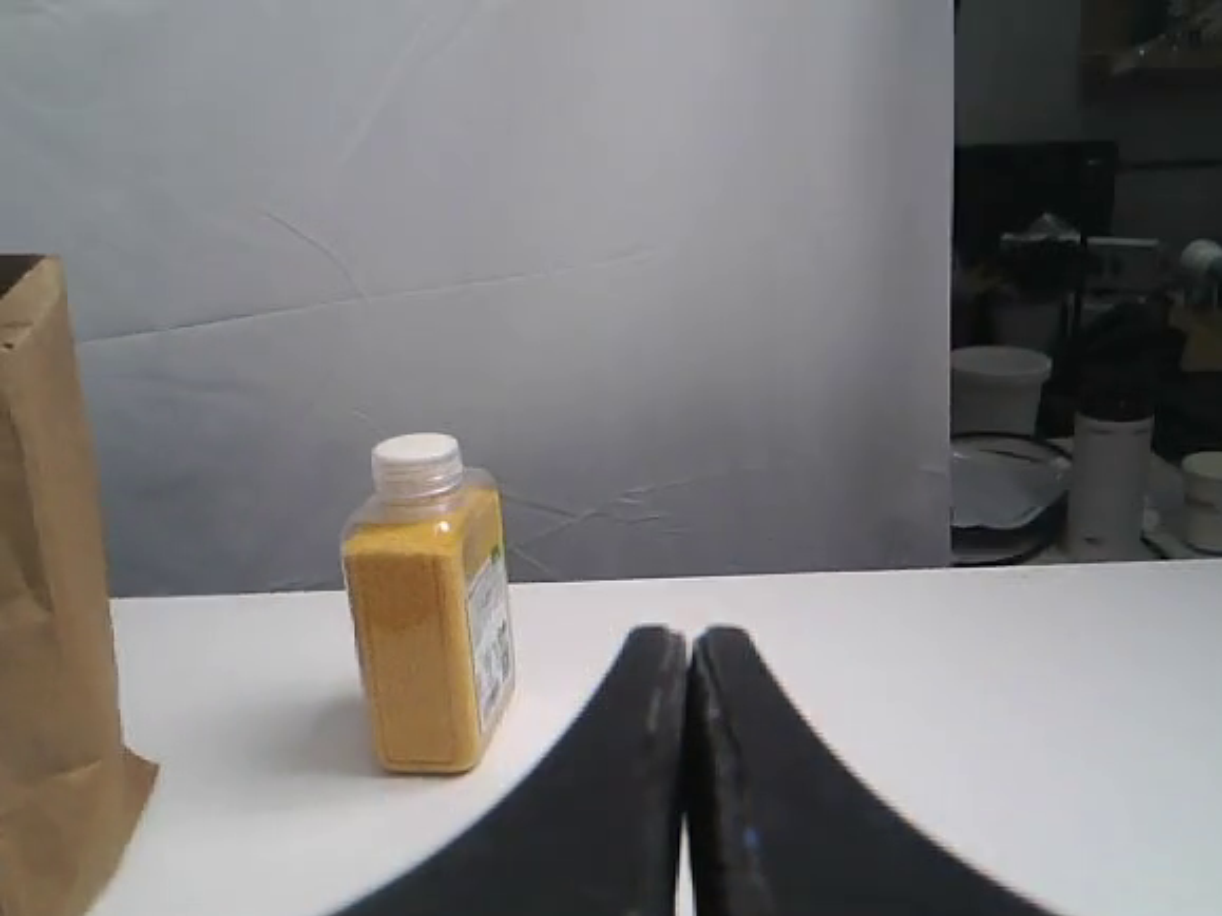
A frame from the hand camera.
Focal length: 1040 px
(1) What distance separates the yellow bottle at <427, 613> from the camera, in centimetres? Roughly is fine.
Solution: Approximately 48 cm.
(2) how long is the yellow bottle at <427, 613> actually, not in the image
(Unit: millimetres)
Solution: Approximately 166 mm.
